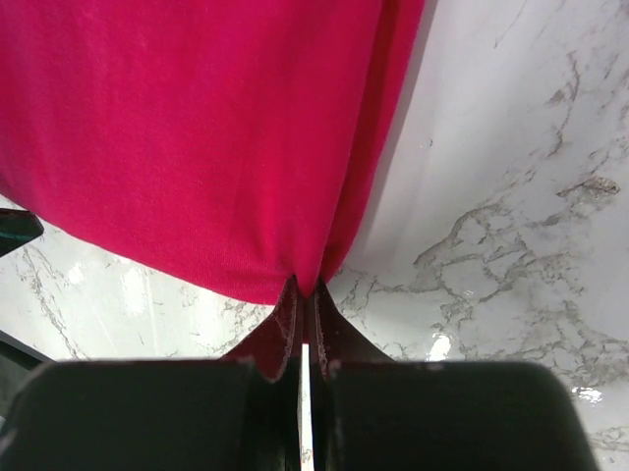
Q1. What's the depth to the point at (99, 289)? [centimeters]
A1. 21.9

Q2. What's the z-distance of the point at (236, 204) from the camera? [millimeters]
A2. 141

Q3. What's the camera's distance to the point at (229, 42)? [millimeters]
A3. 115

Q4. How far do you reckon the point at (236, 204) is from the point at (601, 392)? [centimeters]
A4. 13.7

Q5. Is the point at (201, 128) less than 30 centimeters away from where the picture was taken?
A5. yes

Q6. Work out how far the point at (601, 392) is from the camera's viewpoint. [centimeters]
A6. 12.2

